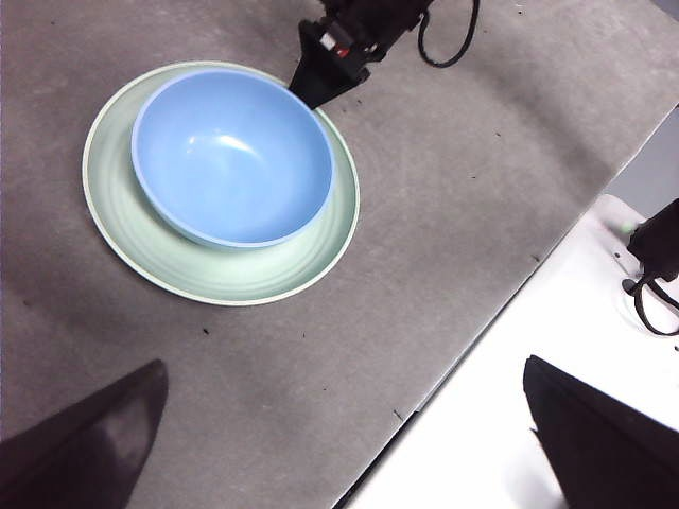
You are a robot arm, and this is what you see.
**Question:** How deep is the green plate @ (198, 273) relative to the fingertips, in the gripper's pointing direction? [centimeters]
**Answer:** Approx. 23.6 centimetres.

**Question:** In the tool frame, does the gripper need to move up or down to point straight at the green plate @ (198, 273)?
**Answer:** Down.

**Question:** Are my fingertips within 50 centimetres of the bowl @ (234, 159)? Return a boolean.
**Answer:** True

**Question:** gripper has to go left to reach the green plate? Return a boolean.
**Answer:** True

